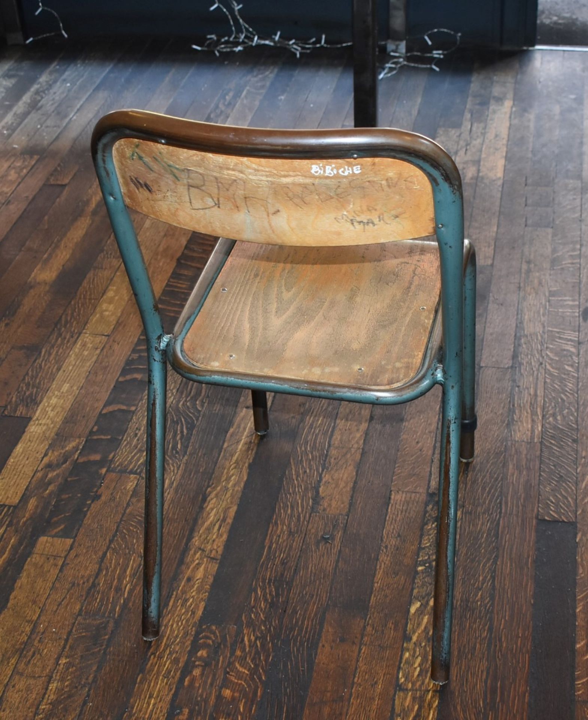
Between the chair leg near column 445, row 538 and the curved plywood backrest, what's closest to the camera?

The curved plywood backrest

From where this photo was taken, how far away is the tubular steel frame near column 433, row 369?

1.85 meters

Tell me if the spot at column 538, row 286 is nearer to the camera than 7 meters. Return a boolean.

True

What's the camera's distance to the spot at column 327, row 293?

1.98 meters

So how far away from us is the spot at column 285, row 541 in this picture?

2.23 meters

